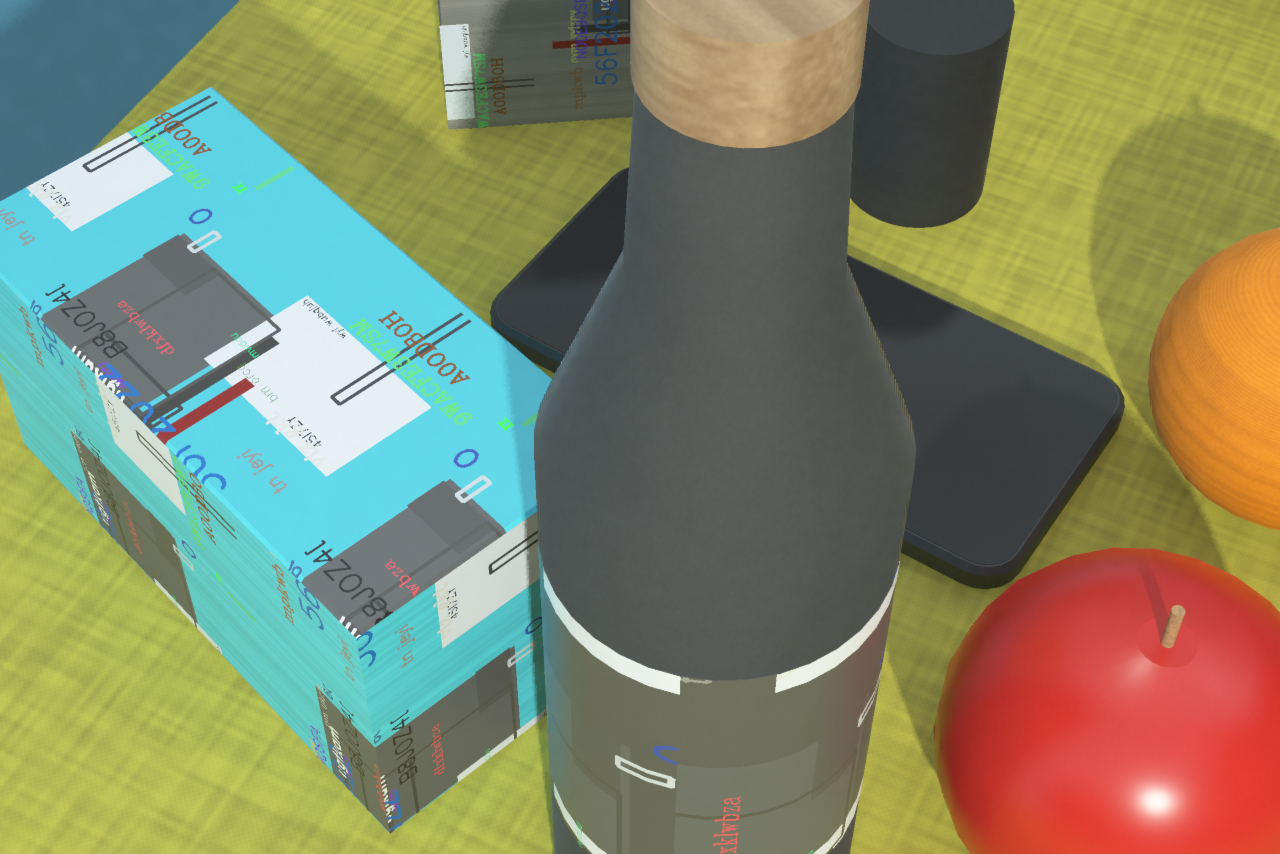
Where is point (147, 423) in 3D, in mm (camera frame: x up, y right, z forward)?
(1, -97, 421)

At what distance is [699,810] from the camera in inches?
14.44

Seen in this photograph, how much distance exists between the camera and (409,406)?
424 millimetres

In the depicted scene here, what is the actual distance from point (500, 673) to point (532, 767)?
0.099ft

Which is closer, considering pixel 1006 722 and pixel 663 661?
pixel 663 661

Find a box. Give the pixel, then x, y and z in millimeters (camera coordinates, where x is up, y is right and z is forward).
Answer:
[288, 441], at (-3, -68, 418)

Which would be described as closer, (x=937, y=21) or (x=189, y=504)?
(x=189, y=504)

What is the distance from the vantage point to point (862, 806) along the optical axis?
1.481ft

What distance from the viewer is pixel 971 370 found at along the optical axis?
518 mm

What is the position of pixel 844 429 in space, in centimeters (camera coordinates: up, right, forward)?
(0.0, 3.0, 31.0)

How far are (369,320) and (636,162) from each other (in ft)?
0.537

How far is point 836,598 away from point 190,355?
0.165 metres

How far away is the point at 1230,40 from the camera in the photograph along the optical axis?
608 mm

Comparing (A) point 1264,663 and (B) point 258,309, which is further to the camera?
(B) point 258,309

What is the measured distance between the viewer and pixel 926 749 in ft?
1.510

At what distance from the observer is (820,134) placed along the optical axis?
27.2cm

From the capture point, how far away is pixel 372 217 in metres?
0.561

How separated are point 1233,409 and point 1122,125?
0.486 ft
